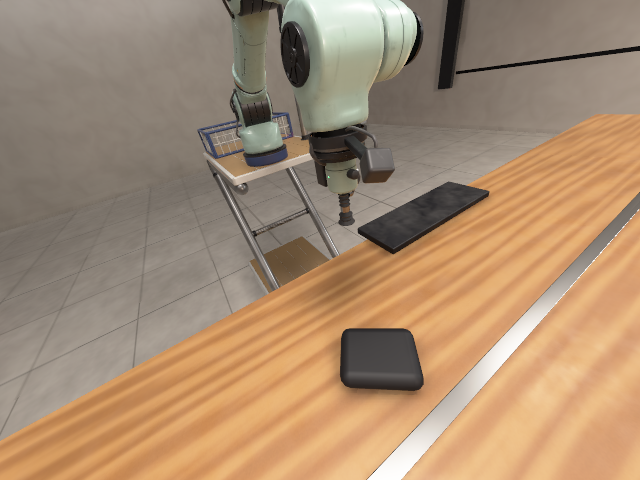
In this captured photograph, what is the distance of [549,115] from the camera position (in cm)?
337.7

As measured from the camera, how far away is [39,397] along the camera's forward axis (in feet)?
4.192

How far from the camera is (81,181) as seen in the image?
401.4 centimetres

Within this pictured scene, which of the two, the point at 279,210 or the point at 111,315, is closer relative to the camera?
the point at 111,315

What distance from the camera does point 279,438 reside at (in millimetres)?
332

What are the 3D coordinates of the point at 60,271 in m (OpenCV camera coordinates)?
(-2.743, 0.333, 2.393)

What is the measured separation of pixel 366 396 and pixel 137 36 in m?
5.707

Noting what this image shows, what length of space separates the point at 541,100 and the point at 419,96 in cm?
215.5

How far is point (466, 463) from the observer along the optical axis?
11.11 inches

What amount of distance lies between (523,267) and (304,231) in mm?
1868

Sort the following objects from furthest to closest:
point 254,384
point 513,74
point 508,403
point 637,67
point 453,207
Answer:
1. point 513,74
2. point 637,67
3. point 453,207
4. point 254,384
5. point 508,403

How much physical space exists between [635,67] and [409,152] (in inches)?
99.19

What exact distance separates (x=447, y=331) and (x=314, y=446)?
292mm

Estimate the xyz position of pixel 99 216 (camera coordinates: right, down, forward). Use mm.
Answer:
(-3528, -376, 3621)

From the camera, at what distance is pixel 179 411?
0.383 meters

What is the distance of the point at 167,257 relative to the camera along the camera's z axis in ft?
7.483

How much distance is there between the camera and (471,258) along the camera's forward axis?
22.07 inches

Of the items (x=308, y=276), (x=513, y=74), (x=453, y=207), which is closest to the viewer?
(x=308, y=276)

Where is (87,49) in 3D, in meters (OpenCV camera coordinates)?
(-3.546, -2.905, 3.452)

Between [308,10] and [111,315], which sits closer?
[308,10]

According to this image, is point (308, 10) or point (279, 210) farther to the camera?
point (279, 210)

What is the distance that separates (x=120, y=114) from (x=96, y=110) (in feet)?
0.994

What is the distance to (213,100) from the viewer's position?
4528 millimetres
